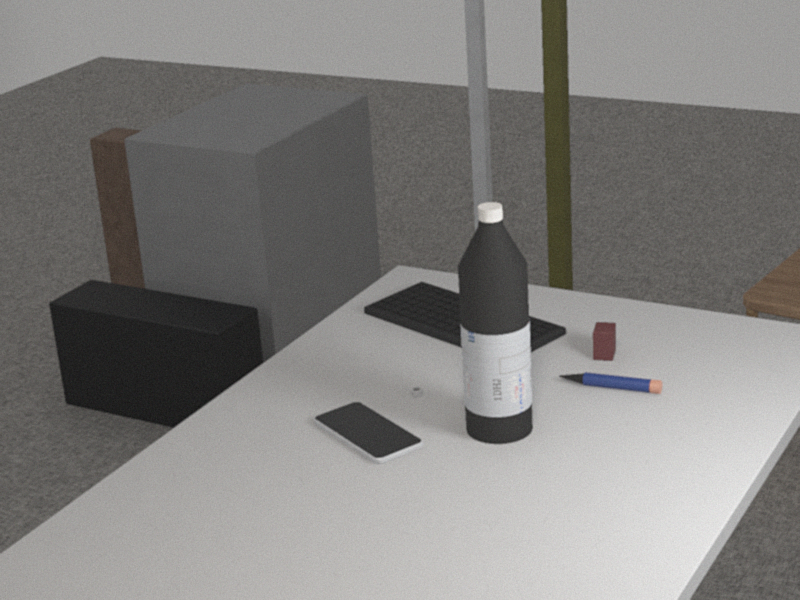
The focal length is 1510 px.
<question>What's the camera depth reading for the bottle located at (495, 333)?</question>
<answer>1.90 m.</answer>
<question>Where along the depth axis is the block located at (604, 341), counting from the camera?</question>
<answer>2.15 m.</answer>
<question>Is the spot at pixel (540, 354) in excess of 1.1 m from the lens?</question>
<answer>Yes.</answer>
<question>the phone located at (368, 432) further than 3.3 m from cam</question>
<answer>No.</answer>
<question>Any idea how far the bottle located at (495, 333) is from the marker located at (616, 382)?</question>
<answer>0.26 m.</answer>
